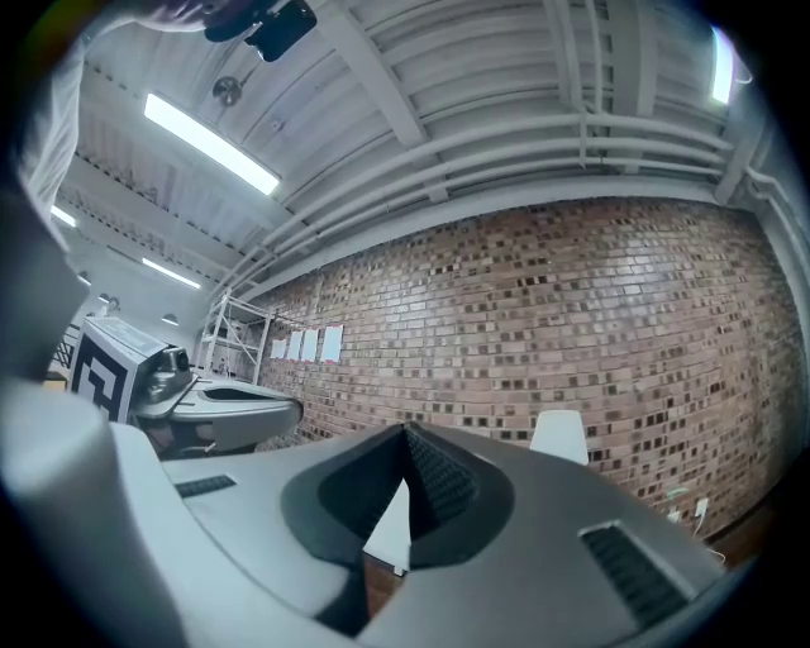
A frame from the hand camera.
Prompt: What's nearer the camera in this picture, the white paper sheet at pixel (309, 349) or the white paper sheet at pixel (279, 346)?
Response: white paper sheet at pixel (309, 349)

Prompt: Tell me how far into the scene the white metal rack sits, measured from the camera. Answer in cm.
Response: 201.9

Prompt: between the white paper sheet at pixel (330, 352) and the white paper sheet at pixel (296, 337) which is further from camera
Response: white paper sheet at pixel (296, 337)

